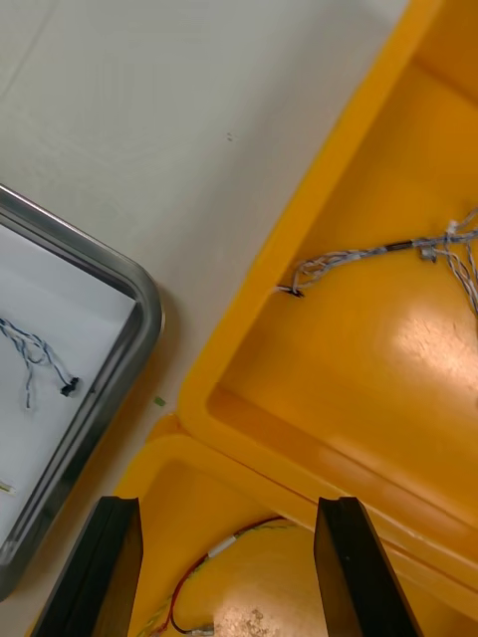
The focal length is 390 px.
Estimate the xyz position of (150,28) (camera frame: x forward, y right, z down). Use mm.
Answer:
(261, -54, -195)

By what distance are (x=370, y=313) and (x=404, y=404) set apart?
0.075 meters

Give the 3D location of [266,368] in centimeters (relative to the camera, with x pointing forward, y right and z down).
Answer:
(28.4, 2.6, 3.6)

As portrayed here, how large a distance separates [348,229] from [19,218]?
215 mm

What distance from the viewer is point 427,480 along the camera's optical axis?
0.301 m

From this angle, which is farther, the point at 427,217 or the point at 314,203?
the point at 427,217

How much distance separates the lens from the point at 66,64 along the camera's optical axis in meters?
0.259

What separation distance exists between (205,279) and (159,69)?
0.477 ft

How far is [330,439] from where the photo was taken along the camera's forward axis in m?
0.292

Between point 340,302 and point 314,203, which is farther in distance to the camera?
point 340,302

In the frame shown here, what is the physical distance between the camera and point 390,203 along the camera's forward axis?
0.280m

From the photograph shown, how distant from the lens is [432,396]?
29.6cm

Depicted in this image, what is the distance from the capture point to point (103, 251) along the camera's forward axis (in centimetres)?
23.8

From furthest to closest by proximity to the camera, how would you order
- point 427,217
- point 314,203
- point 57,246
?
1. point 427,217
2. point 57,246
3. point 314,203

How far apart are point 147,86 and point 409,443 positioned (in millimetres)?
320

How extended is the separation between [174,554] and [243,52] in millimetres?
364

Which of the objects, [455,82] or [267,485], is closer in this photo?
[267,485]

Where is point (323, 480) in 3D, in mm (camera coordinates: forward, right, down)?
(228, 54, 94)

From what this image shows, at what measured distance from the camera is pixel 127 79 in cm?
26.3

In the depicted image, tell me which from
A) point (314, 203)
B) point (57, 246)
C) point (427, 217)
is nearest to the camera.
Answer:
point (314, 203)

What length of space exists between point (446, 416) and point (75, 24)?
0.383 m

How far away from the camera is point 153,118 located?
267 millimetres

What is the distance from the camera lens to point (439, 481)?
302 mm
